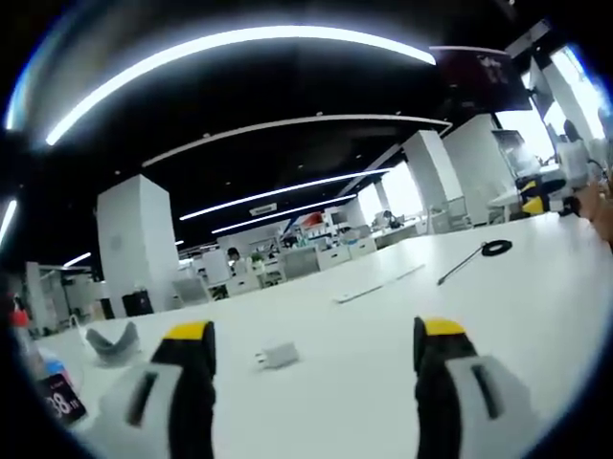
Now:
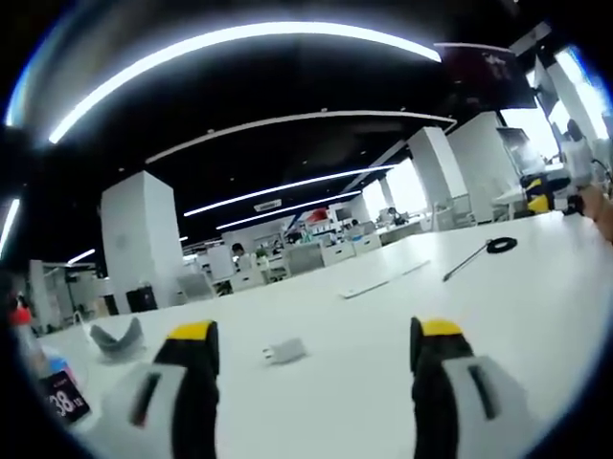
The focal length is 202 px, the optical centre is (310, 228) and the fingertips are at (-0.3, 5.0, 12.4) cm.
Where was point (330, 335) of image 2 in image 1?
[324, 339]
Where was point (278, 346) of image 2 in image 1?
[271, 350]
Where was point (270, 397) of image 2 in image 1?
[263, 401]
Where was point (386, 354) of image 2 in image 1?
[380, 359]
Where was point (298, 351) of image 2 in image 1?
[290, 356]
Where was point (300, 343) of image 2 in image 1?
[293, 348]
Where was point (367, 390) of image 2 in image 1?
[360, 395]
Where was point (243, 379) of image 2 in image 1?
[238, 382]
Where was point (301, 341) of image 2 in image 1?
[294, 346]
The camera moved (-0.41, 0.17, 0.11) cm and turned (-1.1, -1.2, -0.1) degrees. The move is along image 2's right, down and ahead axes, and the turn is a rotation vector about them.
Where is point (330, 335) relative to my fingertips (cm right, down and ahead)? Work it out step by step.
Match in image 1: (324, 339)
Lens distortion: too large to triangulate
Depth ≈ 31.3 cm
Right of the camera ≈ 3.6 cm
Down from the camera ≈ 18.4 cm
Offset = (right, down, depth) − fingertips = (3.6, 18.4, 31.3) − (-0.3, 5.0, 12.4) = (3.9, 13.4, 18.9) cm
Between the fingers? no
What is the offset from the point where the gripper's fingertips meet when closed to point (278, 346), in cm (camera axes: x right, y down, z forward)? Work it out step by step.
Match in image 1: (271, 350)
Lens distortion: too large to triangulate
Depth ≈ 25.5 cm
Right of the camera ≈ -4.6 cm
Down from the camera ≈ 17.1 cm
Offset = (right, down, depth) − fingertips = (-4.6, 17.1, 25.5) − (-0.3, 5.0, 12.4) = (-4.3, 12.1, 13.1) cm
Between the fingers? no
